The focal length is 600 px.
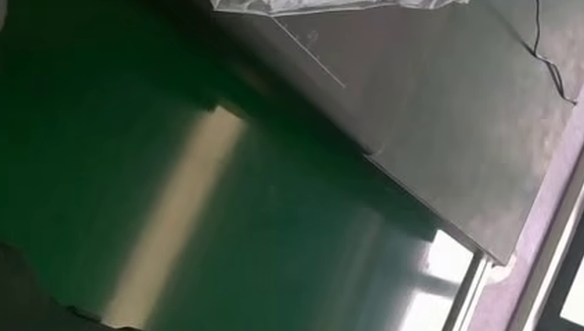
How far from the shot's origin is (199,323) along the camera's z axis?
438 millimetres

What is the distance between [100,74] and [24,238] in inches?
3.88

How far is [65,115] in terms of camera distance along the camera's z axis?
13.76 inches

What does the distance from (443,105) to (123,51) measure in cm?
25.2

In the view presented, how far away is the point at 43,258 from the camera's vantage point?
0.355 meters

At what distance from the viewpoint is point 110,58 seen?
359 mm

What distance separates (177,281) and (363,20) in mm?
211

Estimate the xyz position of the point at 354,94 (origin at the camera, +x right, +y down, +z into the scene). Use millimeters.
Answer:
(40, -43, 373)

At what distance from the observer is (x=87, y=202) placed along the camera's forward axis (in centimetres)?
36.6

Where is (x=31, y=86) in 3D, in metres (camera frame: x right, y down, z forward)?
(-0.130, -0.039, 0.335)

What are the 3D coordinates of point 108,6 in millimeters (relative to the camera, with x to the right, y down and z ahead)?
(-96, -84, 352)

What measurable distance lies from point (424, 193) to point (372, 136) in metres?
0.131

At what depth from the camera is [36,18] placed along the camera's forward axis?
1.084ft

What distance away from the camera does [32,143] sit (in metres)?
0.341

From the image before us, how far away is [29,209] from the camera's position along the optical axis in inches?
13.58

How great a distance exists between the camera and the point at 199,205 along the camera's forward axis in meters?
0.418

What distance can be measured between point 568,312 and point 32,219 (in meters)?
2.279

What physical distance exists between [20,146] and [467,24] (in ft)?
1.100
